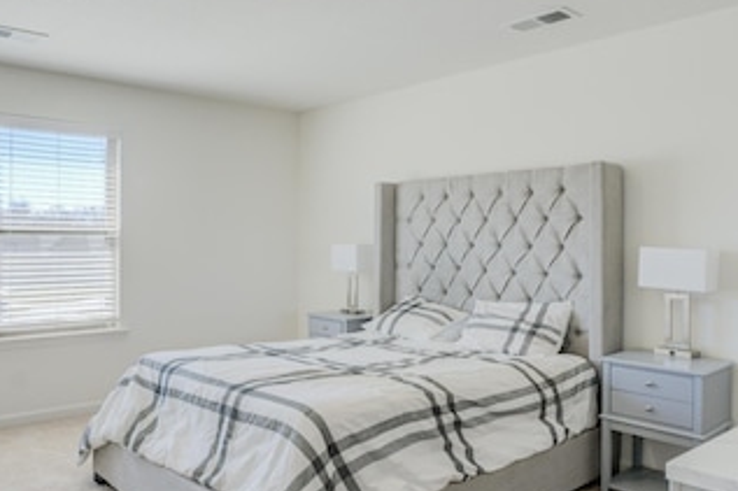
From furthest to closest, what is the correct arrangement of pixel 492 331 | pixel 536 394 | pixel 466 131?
pixel 466 131 → pixel 492 331 → pixel 536 394

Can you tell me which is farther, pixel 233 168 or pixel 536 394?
pixel 233 168

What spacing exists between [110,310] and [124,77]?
5.80ft

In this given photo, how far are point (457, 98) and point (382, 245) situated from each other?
1.20 m

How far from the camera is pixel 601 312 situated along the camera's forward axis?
3794mm

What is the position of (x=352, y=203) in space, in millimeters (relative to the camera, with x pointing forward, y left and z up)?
(5686, 150, 359)

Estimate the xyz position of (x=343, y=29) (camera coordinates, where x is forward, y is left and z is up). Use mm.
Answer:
(3816, 154, 1234)

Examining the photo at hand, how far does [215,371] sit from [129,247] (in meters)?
2.42

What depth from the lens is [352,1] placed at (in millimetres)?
3386

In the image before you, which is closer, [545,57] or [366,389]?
[366,389]

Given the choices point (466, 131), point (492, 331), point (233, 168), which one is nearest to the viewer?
point (492, 331)

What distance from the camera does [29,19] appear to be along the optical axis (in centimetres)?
358

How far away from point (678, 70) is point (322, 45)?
202cm

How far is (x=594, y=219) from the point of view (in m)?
3.84

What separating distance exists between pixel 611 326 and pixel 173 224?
338cm

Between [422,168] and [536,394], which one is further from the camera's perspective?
[422,168]

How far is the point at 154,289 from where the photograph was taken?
530 centimetres

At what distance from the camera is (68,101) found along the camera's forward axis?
15.7ft

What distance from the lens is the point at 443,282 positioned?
15.5 ft

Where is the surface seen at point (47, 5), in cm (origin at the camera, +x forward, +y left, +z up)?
(337, 166, 124)

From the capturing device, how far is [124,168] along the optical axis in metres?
5.10

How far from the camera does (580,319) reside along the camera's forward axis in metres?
3.97

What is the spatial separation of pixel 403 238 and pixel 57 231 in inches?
100
